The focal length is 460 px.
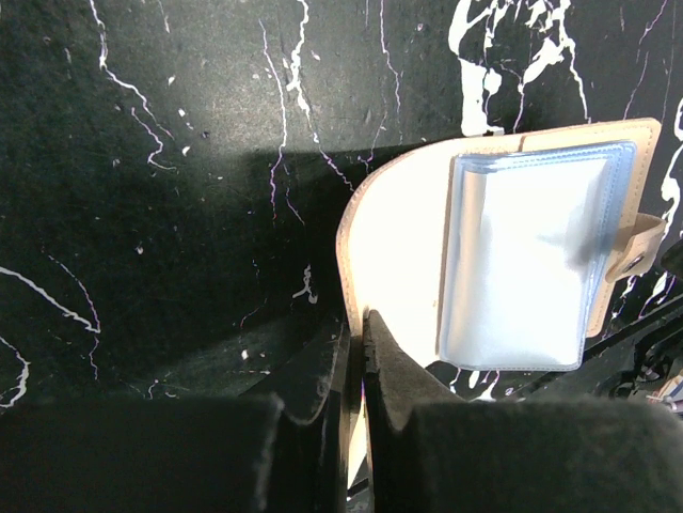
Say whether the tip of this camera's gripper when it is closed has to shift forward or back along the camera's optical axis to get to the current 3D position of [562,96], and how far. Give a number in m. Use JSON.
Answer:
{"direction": "forward", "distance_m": 0.021}

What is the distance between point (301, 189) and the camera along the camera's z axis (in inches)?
5.44

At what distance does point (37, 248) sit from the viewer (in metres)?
0.112

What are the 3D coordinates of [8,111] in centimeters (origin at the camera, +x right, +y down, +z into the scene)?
(-6.8, -3.0, 9.7)

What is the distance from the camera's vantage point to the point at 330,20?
0.389ft

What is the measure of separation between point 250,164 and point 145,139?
2.7cm

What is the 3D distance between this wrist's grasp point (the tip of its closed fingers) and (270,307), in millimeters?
28

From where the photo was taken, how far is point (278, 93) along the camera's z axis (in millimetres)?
121

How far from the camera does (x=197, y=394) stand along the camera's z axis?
157mm

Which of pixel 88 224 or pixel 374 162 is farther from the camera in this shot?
pixel 374 162

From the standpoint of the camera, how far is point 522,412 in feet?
0.106

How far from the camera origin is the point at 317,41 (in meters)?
0.119

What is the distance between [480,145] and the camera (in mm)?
154

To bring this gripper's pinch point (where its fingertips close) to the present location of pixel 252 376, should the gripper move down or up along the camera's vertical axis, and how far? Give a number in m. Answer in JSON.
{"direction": "down", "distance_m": 0.023}

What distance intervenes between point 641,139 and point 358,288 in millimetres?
122

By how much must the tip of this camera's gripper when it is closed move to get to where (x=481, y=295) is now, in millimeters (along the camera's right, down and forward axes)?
(48, -4, 23)

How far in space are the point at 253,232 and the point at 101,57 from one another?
0.057 metres

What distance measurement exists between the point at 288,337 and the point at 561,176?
0.364 feet

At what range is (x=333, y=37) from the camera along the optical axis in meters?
0.121

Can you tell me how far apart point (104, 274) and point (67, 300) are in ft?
0.037

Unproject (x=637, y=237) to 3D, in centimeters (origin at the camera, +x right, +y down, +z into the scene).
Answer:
(11.3, -0.7, 17.0)

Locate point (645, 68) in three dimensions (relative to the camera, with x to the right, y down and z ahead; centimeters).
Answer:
(12.7, -7.8, 18.6)

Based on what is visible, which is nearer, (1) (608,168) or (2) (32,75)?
(2) (32,75)

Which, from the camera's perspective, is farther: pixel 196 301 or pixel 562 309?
pixel 562 309

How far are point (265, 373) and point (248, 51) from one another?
0.349 feet

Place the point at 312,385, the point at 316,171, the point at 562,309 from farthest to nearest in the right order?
1. the point at 562,309
2. the point at 316,171
3. the point at 312,385

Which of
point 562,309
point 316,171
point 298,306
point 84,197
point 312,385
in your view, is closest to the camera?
point 312,385
